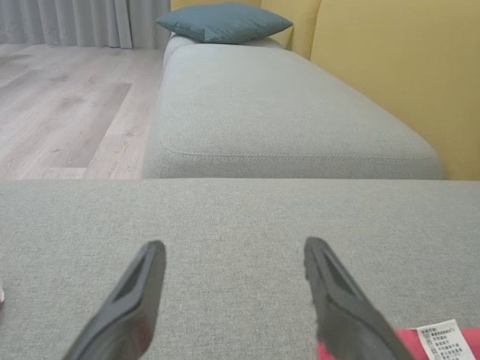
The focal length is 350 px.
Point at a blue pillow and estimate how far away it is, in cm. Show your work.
Position in the image: (228, 22)
Endpoints: (156, 23), (291, 23)
Apparent size = 291 − 156 = 135 px
Real size ≈ 65.0 cm
Distance = focal length × real size / apparent size = 350 × 65.0 / 135 = 168.5 cm
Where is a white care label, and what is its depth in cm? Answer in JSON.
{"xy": [443, 342], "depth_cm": 20.1}
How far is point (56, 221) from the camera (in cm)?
33.8
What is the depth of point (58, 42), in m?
3.289
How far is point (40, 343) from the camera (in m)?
0.221
